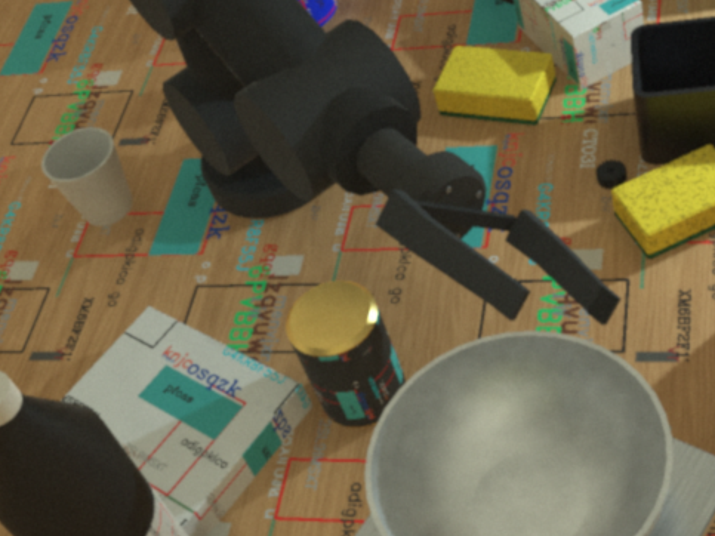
Question: From the camera, how far is the can at (345, 351)?
Answer: 97.8 centimetres

Question: Now find how far the can at (345, 351) is from the gear at (612, 173).
Answer: 33.3 centimetres

Question: Camera-to-gear at (612, 173) range?
Answer: 115.2 centimetres

Question: Give me the range from the camera to the box at (576, 14).
Answer: 122.0 centimetres

Question: The box at (576, 14) from the sponge at (495, 85), distance?
Answer: 10.3 centimetres

Question: camera to pixel (432, 471) distance pls
Answer: 68.2 centimetres

Question: How much is the distance from pixel (98, 363) to pixel (496, 314)?
Answer: 35.2 centimetres

